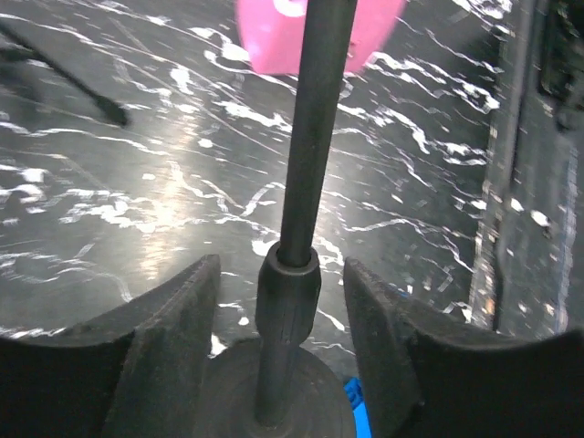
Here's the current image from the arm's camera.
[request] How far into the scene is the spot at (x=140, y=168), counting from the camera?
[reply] About 26.2cm.
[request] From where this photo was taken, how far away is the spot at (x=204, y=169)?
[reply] About 27.4cm.
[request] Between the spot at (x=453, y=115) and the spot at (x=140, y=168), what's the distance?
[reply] About 28.3cm.
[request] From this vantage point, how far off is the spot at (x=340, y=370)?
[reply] About 28.0cm.
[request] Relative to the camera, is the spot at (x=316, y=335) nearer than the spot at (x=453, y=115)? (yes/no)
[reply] Yes.
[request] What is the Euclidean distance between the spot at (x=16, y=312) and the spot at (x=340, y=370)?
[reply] About 23.3cm.
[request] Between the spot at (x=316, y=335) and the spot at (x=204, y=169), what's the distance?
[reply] About 15.5cm.
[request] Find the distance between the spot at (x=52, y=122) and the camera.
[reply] About 25.1cm.
